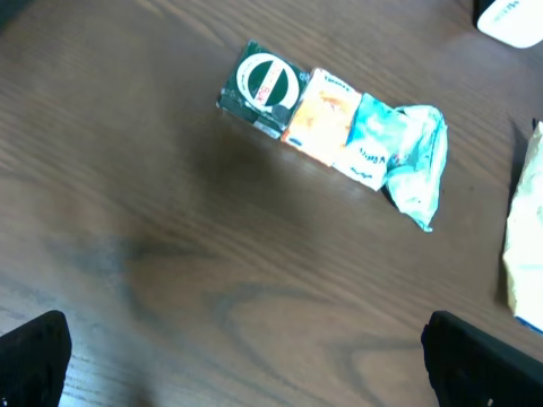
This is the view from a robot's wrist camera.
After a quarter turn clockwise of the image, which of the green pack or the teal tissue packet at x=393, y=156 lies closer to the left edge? the teal tissue packet
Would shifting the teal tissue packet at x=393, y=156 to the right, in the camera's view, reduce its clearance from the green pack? no
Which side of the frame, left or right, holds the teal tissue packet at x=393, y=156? right
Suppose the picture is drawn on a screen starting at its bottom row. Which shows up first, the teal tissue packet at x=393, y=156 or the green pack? the teal tissue packet
